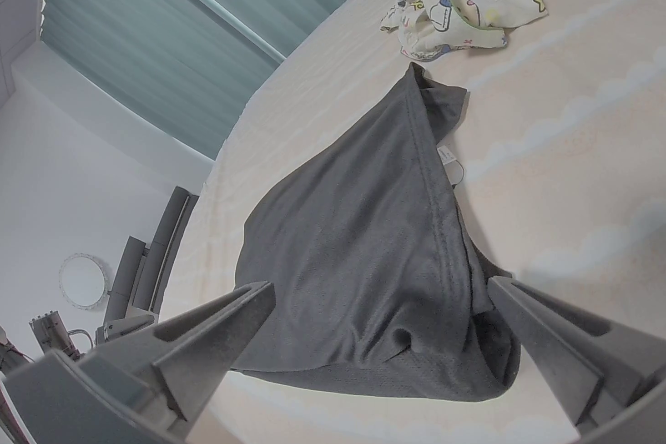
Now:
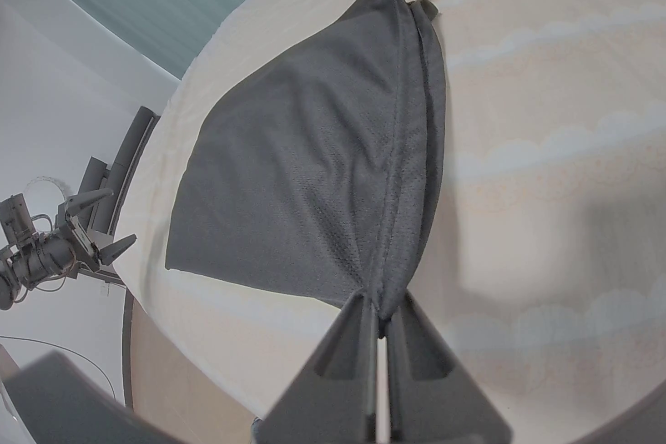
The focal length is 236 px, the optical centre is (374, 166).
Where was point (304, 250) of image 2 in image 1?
[408, 375]
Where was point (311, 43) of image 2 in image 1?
[361, 139]
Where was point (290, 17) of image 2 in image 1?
[320, 100]
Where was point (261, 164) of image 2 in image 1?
[335, 279]
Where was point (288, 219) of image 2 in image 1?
[382, 343]
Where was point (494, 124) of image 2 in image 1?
[581, 215]
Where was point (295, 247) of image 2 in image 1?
[395, 371]
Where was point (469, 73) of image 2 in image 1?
[541, 158]
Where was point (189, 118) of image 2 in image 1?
[229, 205]
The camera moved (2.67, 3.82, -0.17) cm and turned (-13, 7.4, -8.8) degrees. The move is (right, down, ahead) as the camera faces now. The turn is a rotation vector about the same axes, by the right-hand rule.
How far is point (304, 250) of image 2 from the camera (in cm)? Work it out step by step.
In image 1: (408, 375)
Lens distortion: too large to triangulate
Depth by eye: about 12.2 cm
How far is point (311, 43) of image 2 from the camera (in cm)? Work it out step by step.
In image 1: (361, 139)
Lens distortion: too large to triangulate
Depth by eye: about 19.4 cm
